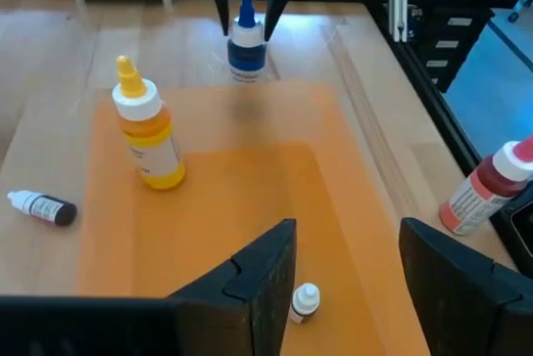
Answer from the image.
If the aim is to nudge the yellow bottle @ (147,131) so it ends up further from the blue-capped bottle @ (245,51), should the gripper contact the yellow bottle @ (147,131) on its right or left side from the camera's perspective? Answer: Right.
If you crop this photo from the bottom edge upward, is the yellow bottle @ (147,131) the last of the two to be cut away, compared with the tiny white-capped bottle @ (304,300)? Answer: Yes.
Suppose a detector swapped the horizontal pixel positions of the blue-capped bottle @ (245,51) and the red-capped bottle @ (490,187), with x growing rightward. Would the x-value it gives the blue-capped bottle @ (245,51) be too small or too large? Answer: Too large.
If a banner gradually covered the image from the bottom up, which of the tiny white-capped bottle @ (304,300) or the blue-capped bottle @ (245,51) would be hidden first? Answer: The tiny white-capped bottle.
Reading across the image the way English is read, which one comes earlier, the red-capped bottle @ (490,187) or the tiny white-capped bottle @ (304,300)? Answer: The tiny white-capped bottle.
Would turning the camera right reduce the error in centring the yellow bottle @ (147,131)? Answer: No.
